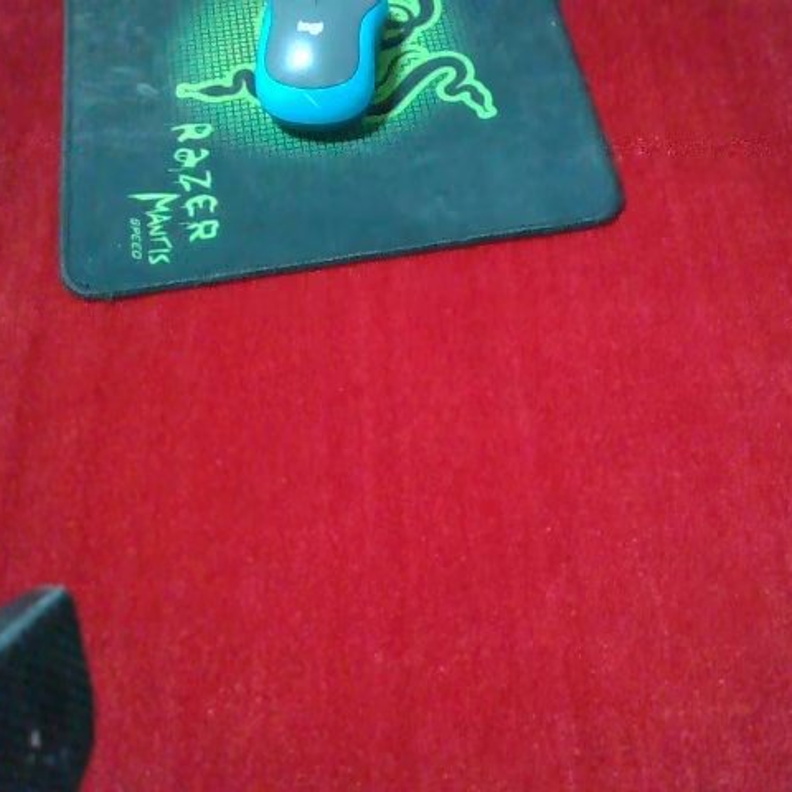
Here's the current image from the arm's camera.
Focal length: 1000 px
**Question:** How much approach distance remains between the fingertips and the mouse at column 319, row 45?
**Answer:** 375 mm

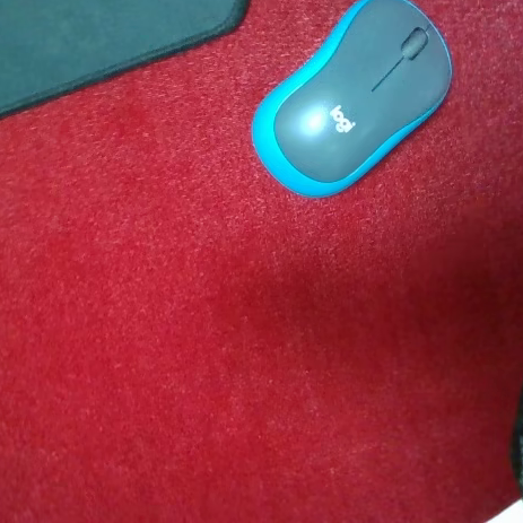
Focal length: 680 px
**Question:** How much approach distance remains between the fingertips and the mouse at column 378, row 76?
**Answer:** 183 mm

